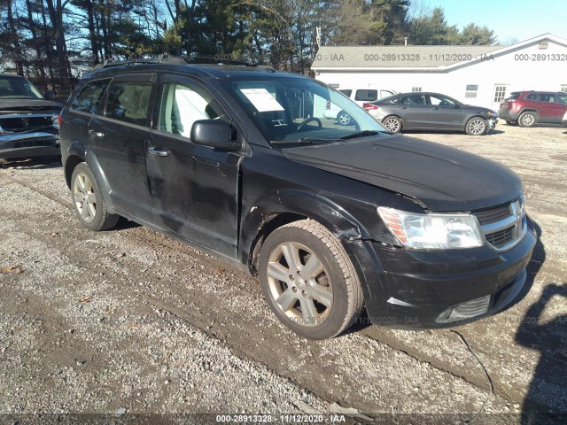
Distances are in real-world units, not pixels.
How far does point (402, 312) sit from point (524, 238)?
3.81 feet

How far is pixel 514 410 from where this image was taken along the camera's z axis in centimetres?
227

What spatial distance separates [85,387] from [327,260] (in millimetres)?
1617

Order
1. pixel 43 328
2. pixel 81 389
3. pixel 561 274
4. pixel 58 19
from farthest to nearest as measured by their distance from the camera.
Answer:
pixel 58 19, pixel 561 274, pixel 43 328, pixel 81 389

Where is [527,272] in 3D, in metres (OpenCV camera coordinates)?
(2.29, 0.56, 3.87)

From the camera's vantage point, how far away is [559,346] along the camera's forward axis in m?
2.79

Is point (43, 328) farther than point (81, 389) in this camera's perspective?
Yes

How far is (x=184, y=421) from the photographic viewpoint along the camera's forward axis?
219 cm

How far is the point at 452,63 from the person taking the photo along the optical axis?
27672 mm

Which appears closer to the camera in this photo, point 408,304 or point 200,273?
point 408,304

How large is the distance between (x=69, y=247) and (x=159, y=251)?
100 cm

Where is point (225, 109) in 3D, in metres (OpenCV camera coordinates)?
(-0.45, -0.79, 3.18)

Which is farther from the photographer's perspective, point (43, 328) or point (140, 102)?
point (140, 102)

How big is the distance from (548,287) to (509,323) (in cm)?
84

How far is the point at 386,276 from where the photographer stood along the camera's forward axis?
239 cm

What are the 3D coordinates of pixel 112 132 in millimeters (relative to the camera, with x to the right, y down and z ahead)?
(-1704, -797, 4105)

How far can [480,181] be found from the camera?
2791 mm

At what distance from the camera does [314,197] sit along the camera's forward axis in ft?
8.55

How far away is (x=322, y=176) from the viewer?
264 centimetres

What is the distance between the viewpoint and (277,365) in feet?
8.64

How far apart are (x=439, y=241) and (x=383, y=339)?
923 mm

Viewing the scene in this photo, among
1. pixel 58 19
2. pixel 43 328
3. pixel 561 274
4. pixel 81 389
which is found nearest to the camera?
pixel 81 389

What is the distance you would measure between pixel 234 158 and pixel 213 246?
2.50ft
